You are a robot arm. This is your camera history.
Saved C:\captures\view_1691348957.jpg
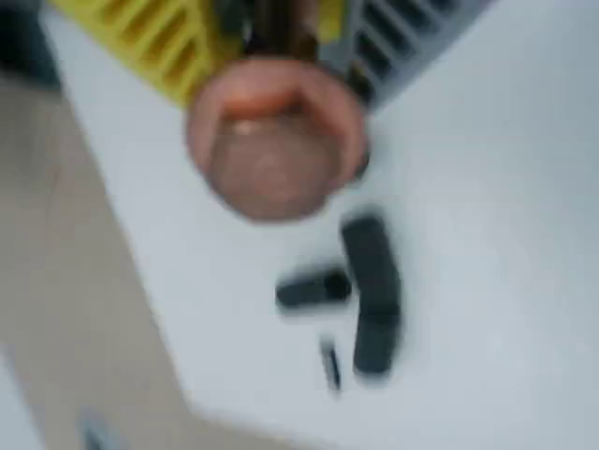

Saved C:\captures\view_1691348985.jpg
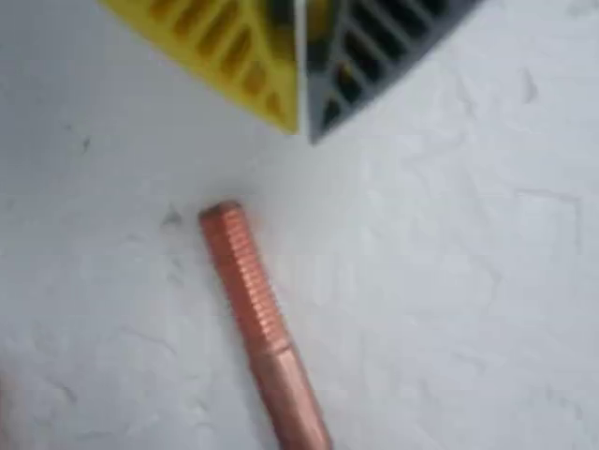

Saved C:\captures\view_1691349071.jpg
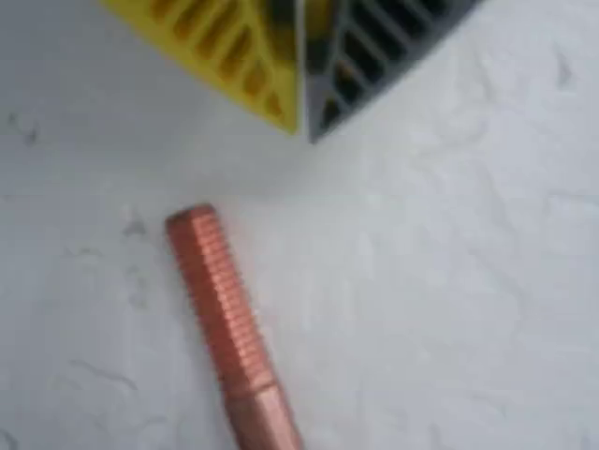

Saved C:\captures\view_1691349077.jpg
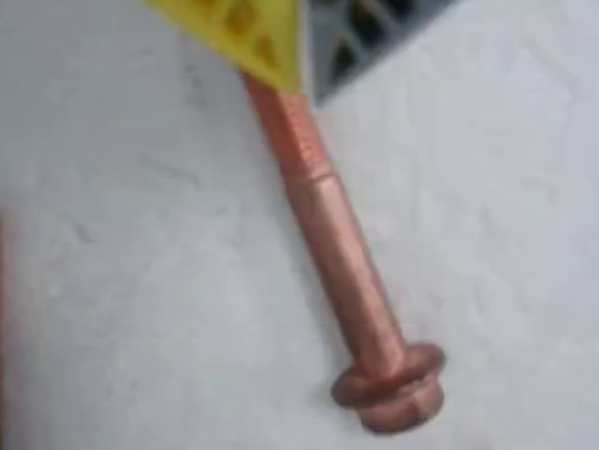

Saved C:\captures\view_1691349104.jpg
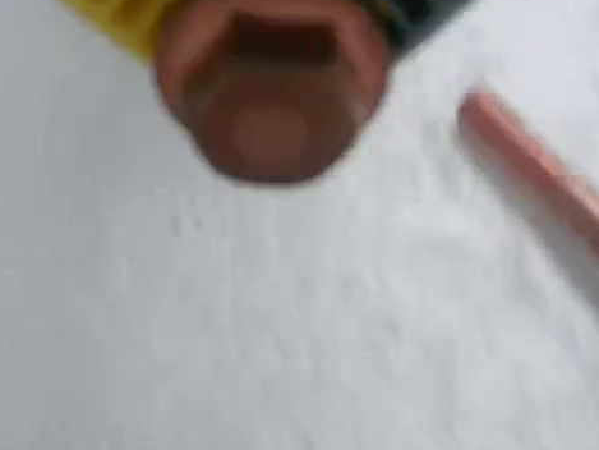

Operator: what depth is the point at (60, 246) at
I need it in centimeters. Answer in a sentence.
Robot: The z-distance from the camera to the point at (60, 246) is 25.4 cm.
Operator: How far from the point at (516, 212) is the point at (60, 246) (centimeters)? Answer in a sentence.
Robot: Taking depth into account, the point at (60, 246) and the point at (516, 212) are 19.9 cm apart.
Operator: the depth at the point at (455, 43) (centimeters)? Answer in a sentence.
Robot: Judging by eye, the point at (455, 43) is 23.6 cm from the camera.
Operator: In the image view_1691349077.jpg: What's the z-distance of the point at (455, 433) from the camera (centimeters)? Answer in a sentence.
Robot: The distance from the camera to the point at (455, 433) is 15.7 cm.
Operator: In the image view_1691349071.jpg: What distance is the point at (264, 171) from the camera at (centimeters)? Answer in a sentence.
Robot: In camera coordinates, the point at (264, 171) has a depth of 14.7 cm.
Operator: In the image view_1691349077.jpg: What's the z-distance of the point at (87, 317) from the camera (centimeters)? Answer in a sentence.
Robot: Along the camera's viewing axis, the point at (87, 317) is 15.0 cm out.
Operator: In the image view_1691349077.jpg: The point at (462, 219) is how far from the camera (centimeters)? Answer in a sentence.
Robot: From where the picture was taken, the point at (462, 219) is about 15.0 cm away.
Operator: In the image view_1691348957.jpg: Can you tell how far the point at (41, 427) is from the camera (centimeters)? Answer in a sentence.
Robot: Looking through the camera, the point at (41, 427) is about 21.7 cm away.
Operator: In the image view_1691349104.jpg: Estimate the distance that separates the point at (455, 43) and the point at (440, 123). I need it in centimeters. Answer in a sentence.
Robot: A string stretched from the point at (455, 43) to the point at (440, 123) would measure 3.2 cm.
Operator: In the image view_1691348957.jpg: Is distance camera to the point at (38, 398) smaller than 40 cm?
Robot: yes
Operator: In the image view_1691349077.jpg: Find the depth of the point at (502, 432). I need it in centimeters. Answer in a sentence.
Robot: In camera coordinates, the point at (502, 432) has a depth of 15.7 cm.
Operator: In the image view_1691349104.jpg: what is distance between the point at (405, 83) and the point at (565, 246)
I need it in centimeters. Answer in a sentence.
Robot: The distance from the point at (405, 83) to the point at (565, 246) is 9.9 cm.
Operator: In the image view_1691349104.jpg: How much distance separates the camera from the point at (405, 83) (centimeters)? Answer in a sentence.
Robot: The depth at the point at (405, 83) is 23.9 cm.
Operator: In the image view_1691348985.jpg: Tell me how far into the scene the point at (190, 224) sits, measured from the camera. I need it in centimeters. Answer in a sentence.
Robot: The depth at the point at (190, 224) is 17.7 cm.
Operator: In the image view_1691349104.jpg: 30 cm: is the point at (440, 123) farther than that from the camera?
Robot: no
